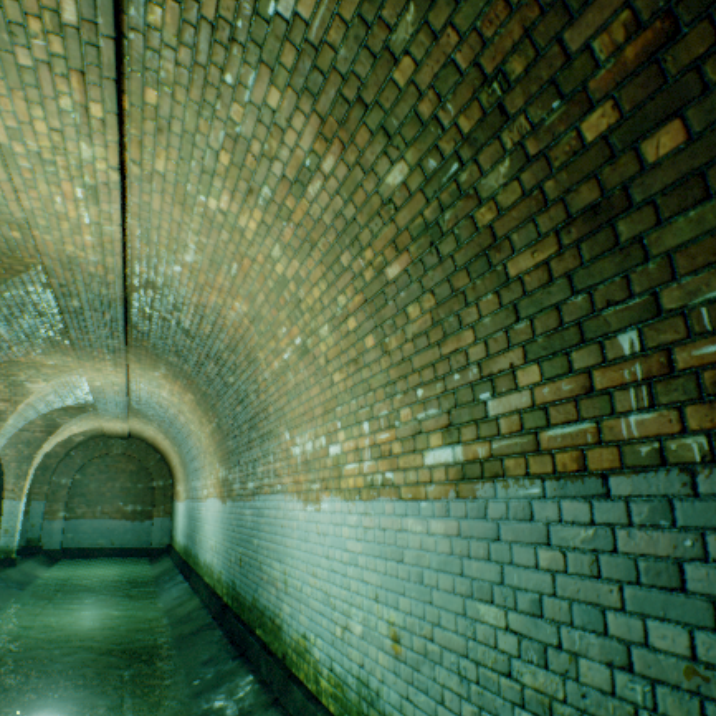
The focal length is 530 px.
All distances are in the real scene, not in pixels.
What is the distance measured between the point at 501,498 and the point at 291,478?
340cm

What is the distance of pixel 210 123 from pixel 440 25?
1.85 metres

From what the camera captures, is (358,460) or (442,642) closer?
(442,642)

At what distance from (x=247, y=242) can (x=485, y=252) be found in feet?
8.35

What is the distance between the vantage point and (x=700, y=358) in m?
1.61

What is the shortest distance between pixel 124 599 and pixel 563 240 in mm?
13591

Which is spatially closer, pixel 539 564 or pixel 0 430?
pixel 539 564

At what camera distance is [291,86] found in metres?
2.93

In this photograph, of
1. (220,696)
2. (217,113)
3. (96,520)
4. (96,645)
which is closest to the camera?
(217,113)

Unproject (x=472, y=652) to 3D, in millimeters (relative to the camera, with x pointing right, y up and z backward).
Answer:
(535, -1395, -2475)

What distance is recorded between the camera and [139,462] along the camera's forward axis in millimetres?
21090

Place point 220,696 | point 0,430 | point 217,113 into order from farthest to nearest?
1. point 0,430
2. point 220,696
3. point 217,113

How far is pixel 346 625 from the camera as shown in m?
3.85

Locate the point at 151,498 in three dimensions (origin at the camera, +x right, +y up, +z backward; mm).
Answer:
(-8413, -5732, -20917)

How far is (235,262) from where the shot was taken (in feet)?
15.9

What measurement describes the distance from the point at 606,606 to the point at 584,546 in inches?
8.0

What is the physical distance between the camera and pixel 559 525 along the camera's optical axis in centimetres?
206

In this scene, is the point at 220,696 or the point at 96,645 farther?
the point at 96,645

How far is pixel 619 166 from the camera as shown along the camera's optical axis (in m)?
1.82

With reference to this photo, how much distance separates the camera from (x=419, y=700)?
9.35 ft

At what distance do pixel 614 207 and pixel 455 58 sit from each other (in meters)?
0.92

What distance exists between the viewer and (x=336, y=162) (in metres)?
3.10

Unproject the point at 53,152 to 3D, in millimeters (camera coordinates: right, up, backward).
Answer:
(-2239, 1498, -3847)
